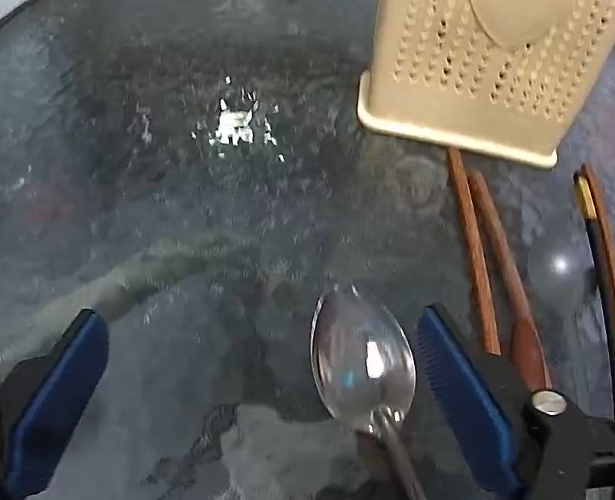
How far from the camera would you say the point at (68,313) is? Report lengths in centimetres. Number only. 17.3
Looking at this photo, what's the depth of the point at (149,146)? Report lengths in centimetres. Number only. 23.8
Quick one: the point at (343,265) or the point at (396,108), which is farther out from the camera? point at (396,108)
Depth ordering question: the point at (236,168) in front of the point at (475,293) relative to the camera? nope
Work out how far the point at (543,244) is from the camera's viewpoint. Report lengths in centimetres. Number only. 22.6
So how far is the point at (343,265) from the point at (236,168)? Report lengths in centimetres. Number only. 7.8
